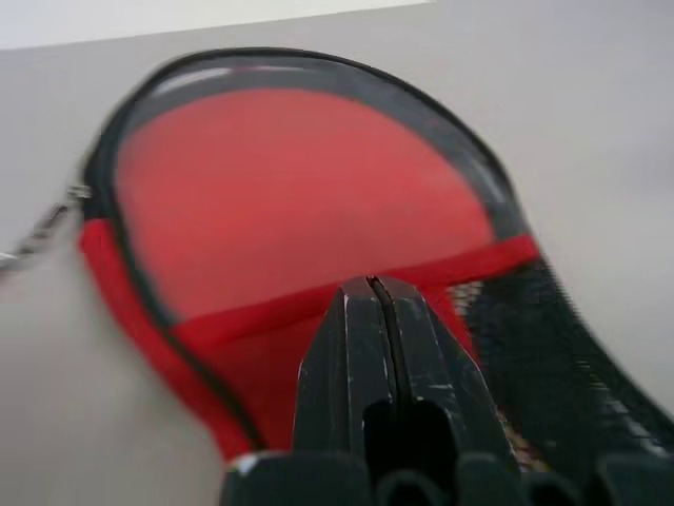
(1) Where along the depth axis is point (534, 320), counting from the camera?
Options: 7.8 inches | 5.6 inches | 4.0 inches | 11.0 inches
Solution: 5.6 inches
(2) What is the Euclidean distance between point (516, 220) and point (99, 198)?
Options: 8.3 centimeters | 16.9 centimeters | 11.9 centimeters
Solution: 16.9 centimeters
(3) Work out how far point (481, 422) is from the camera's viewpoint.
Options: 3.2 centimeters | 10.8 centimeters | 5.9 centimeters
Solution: 5.9 centimeters
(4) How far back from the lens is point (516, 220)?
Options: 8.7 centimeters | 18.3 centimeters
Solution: 18.3 centimeters
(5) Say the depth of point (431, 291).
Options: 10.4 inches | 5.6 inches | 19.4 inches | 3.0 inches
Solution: 5.6 inches
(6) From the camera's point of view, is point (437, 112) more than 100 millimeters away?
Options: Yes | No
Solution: Yes
